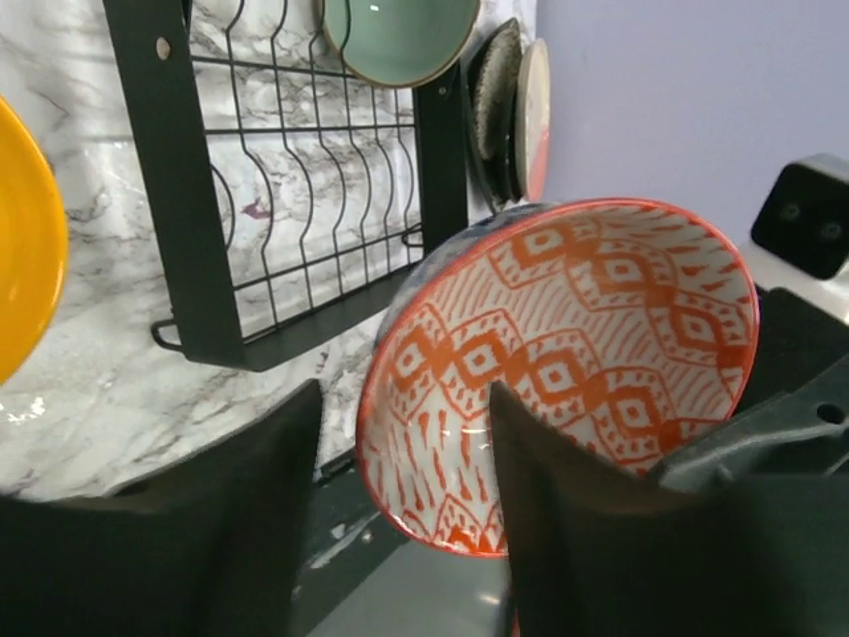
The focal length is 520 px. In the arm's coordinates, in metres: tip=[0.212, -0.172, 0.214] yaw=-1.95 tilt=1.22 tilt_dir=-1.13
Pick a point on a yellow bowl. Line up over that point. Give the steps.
Yellow bowl: at (33, 226)
Where the gripper would land: (388, 388)
Gap right in the image ≈ -0.031 m
Gap up in the image ≈ 0.050 m
Image right, in the arm's axes = (cos(yaw), sin(yaw)) = (cos(-1.95), sin(-1.95)) = (-0.370, -0.929)
Image up, in the arm's axes = (-sin(yaw), cos(yaw)) = (0.929, -0.370)
Move = gap right × image right + gap up × image up = -0.031 × (-0.370, -0.929) + 0.050 × (0.929, -0.370) = (0.058, 0.010) m
New position = tip + move = (0.212, -0.172) + (0.058, 0.010) = (0.270, -0.162) m
Distance to move = √(0.058² + 0.010²) = 0.059 m
Already lined up (within 0.02 m)? 0.059 ≥ 0.02, so no
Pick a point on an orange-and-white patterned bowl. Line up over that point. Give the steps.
Orange-and-white patterned bowl: at (612, 308)
Where the gripper would land: (388, 388)
Gap right in the image ≈ 0.048 m
Gap up in the image ≈ 0.021 m
Image right, in the arm's axes = (cos(yaw), sin(yaw)) = (cos(-1.95), sin(-1.95)) = (-0.370, -0.929)
Image up, in the arm's axes = (-sin(yaw), cos(yaw)) = (0.929, -0.370)
Move = gap right × image right + gap up × image up = 0.048 × (-0.370, -0.929) + 0.021 × (0.929, -0.370) = (0.002, -0.052) m
New position = tip + move = (0.212, -0.172) + (0.002, -0.052) = (0.214, -0.224) m
Distance to move = √(0.002² + (-0.052)²) = 0.052 m
Already lined up (within 0.02 m)? 0.052 ≥ 0.02, so no
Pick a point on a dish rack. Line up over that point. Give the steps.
Dish rack: at (316, 159)
Where the gripper would land: (388, 388)
Gap right in the image ≈ 0.193 m (measured parallel to the ground, though from here the point appears left of the landing spot)
Gap up in the image ≈ 0.116 m
Image right, in the arm's axes = (cos(yaw), sin(yaw)) = (cos(-1.95), sin(-1.95)) = (-0.370, -0.929)
Image up, in the arm's axes = (-sin(yaw), cos(yaw)) = (0.929, -0.370)
Move = gap right × image right + gap up × image up = 0.193 × (-0.370, -0.929) + 0.116 × (0.929, -0.370) = (0.036, -0.222) m
New position = tip + move = (0.212, -0.172) + (0.036, -0.222) = (0.248, -0.394) m
Distance to move = √(0.036² + (-0.222)²) = 0.225 m
Already lined up (within 0.02 m)? 0.225 ≥ 0.02, so no
